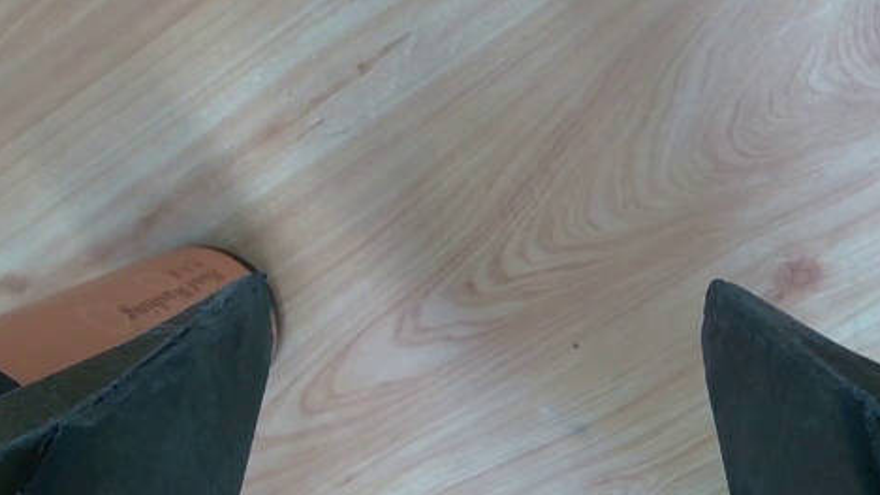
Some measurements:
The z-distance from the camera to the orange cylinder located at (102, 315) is 20.2 centimetres.
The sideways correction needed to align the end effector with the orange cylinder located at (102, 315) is 9.6 centimetres to the left.
